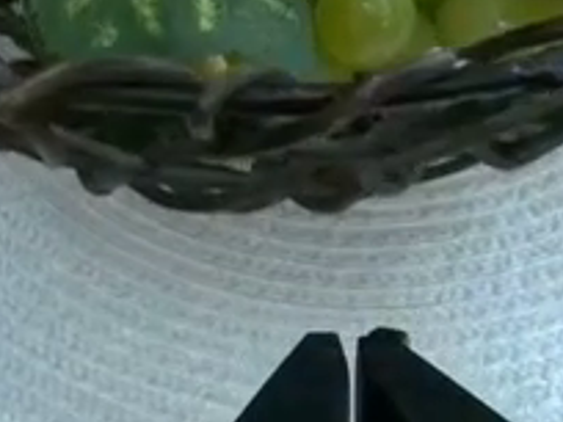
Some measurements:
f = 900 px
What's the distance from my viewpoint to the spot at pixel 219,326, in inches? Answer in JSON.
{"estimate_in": 8.1}

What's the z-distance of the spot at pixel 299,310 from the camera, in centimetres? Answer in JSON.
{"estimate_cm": 20.6}

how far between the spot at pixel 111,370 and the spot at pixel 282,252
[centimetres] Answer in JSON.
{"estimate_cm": 4.8}

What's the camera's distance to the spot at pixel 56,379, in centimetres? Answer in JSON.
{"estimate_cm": 20.3}

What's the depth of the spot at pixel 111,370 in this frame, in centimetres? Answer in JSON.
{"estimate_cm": 20.3}

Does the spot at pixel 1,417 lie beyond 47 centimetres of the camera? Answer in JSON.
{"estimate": false}

